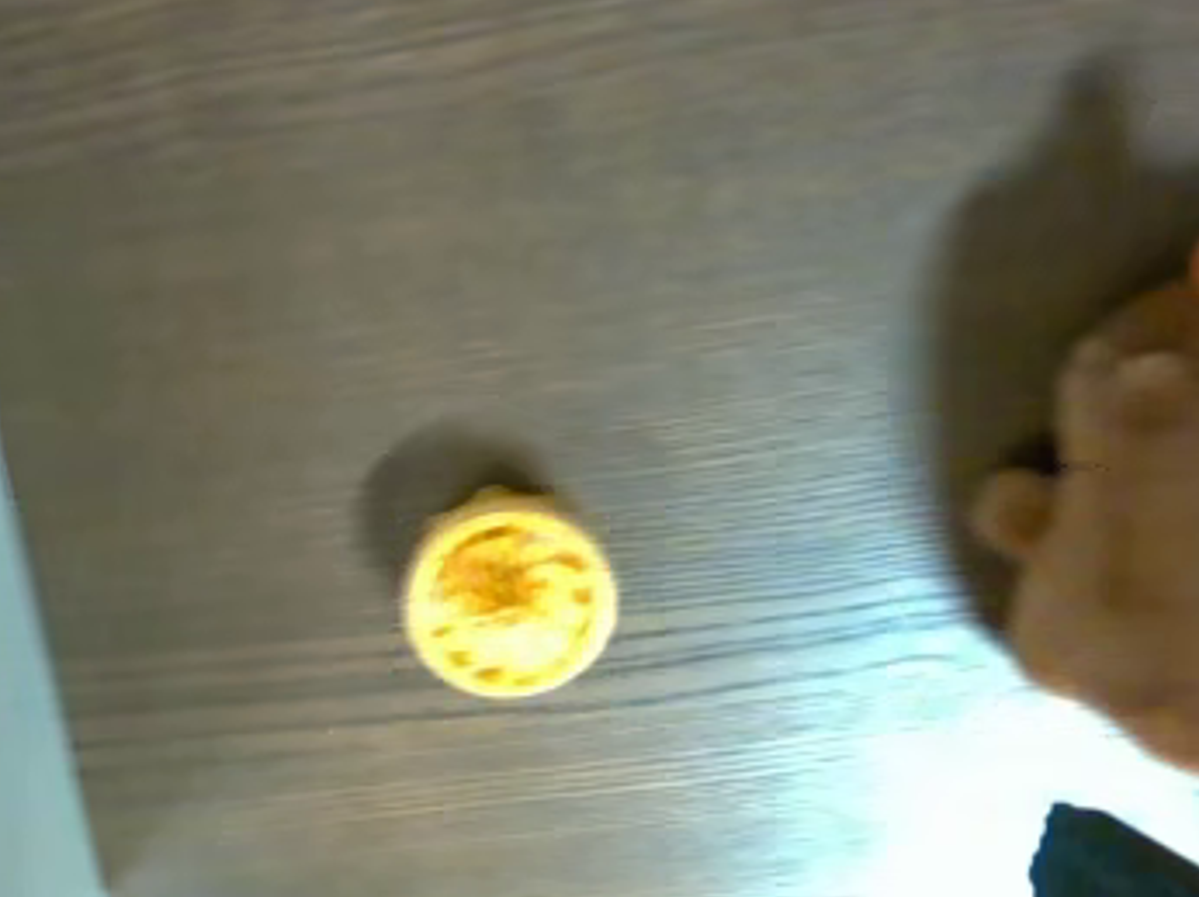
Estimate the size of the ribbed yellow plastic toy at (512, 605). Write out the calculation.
Real span ≈ 5.4 cm
Endpoints: (431, 524), (578, 671)
Span in pixels = √((578 − 431)² + (671 − 524)²) = 208 px
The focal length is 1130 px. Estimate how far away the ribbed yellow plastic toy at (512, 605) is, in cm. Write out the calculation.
Depth = focal length × real span / span in pixels = 1130 × 5.4 / 208 = 29.3 cm
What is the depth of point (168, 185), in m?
0.284
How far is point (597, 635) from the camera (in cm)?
28.8
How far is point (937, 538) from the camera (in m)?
0.303
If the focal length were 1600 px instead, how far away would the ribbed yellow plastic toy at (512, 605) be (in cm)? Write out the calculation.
Depth = focal length × real span / span in pixels = 1600 × 5.4 / 208 = 41.5 cm
